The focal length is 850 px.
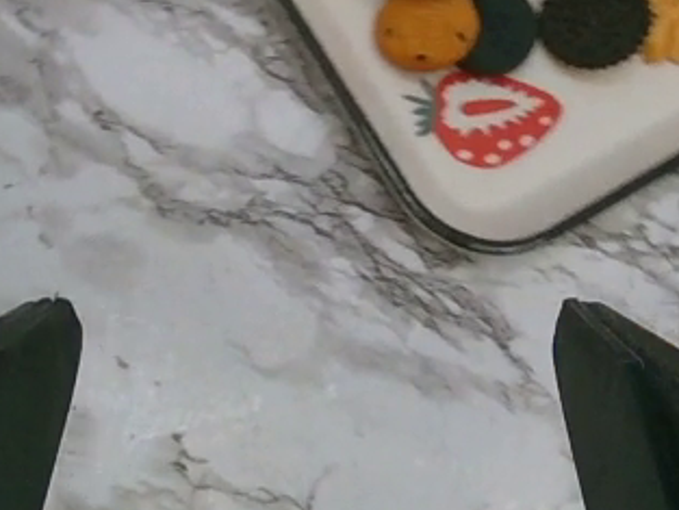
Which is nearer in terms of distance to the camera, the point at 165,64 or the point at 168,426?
the point at 168,426

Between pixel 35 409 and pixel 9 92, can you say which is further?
pixel 9 92

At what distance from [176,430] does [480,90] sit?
0.614ft

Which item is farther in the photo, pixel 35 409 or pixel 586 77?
pixel 586 77

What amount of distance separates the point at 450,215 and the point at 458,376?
2.50 inches

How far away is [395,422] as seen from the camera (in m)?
0.323

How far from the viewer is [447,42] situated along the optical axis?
1.132ft

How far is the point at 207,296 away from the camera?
0.322 meters

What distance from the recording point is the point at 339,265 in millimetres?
335

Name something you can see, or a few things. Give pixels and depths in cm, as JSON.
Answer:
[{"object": "strawberry tray", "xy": [324, 74], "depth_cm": 33.7}]

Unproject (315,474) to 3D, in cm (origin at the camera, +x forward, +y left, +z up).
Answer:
(31.2, 0.9, -7.9)

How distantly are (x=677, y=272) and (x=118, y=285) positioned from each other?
0.231m

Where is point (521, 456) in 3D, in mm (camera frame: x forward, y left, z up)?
(328, -70, -77)

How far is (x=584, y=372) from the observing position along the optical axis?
0.442 ft

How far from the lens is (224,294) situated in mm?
324

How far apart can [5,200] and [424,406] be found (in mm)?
176

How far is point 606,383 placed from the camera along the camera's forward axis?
0.404 feet

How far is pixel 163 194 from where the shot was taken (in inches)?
12.99
